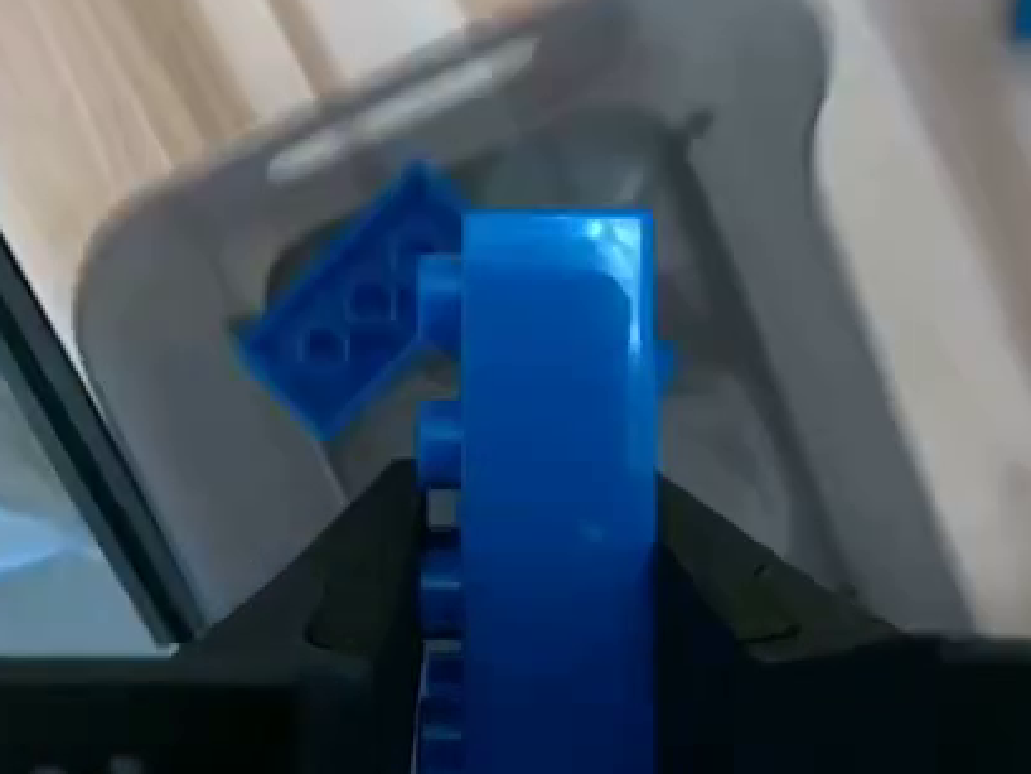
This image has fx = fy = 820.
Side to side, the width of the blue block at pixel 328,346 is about 3.0 centimeters.
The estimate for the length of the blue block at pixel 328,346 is 6.4 centimeters.
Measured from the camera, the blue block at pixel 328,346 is 20.1 centimeters away.
